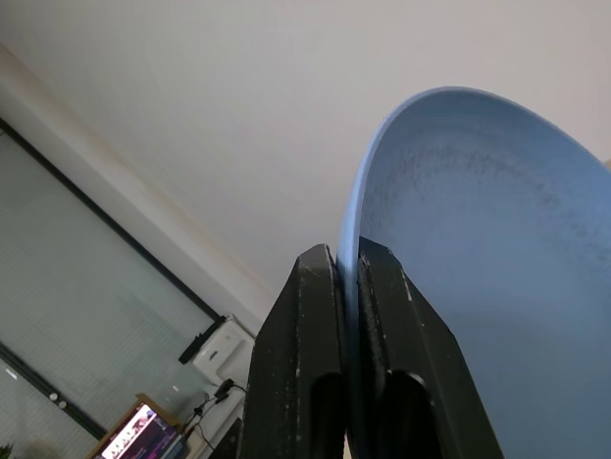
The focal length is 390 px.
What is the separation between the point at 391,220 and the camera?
0.128m

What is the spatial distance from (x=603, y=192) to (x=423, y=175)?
101 millimetres

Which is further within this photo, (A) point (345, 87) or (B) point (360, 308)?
(A) point (345, 87)

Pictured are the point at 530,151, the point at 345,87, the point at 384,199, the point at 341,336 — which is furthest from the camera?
the point at 345,87

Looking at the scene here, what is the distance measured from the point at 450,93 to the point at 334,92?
0.704 m

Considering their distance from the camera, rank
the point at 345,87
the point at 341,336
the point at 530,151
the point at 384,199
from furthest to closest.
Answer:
the point at 345,87
the point at 530,151
the point at 384,199
the point at 341,336

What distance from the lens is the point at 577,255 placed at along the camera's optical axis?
18.0 centimetres

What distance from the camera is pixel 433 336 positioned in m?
0.065

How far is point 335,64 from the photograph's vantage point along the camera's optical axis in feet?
2.562

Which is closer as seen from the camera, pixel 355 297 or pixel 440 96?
pixel 355 297

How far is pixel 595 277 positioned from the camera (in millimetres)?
177

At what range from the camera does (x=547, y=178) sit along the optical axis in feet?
0.599

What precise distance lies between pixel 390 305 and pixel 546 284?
0.433 feet

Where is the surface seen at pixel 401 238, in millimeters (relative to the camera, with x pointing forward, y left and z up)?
(130, -32, -3)

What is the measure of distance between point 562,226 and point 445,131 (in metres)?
0.079

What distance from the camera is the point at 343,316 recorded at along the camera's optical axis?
7.4 centimetres

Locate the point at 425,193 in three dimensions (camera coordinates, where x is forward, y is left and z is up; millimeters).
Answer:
(143, -44, 13)

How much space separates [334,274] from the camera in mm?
79

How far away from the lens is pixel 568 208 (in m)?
0.183

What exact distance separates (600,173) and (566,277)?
52 millimetres

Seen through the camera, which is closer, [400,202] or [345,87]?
[400,202]

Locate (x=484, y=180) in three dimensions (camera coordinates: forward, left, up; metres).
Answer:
(0.166, -0.077, 0.021)

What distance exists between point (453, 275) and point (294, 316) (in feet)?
0.297
